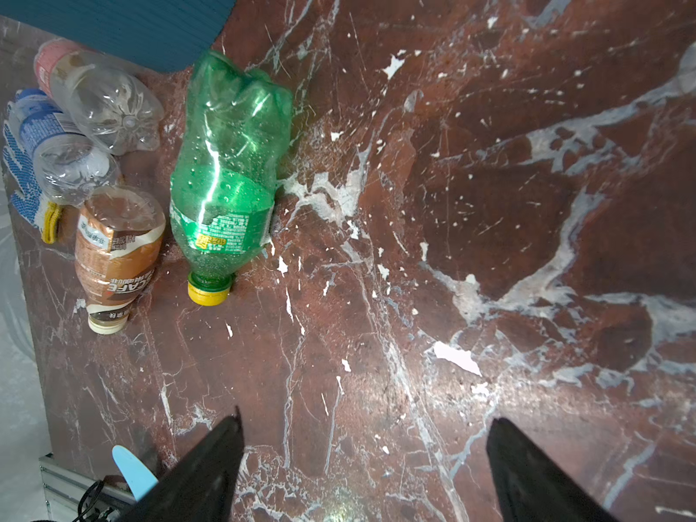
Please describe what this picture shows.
The picture shows several plastic bottles grouped at the upper left of a reddish-brown marbled surface, with two dark gripper fingers visible at the bottom edge.

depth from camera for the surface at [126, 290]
Roughly 28.4 centimetres.

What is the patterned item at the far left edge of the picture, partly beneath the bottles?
It appears to be a blue and white knitted glove with a yellow cuff.

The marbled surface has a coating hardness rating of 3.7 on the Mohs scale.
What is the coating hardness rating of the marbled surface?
3.7 on the Mohs scale.

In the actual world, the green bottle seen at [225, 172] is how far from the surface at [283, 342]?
Best guess: 12.2 centimetres.

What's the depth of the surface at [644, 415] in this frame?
Somewhere near 12.2 centimetres.

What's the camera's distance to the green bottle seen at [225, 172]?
The camera is 16.8 centimetres from the green bottle seen at [225, 172].

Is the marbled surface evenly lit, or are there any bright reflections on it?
There are some bright reflections.

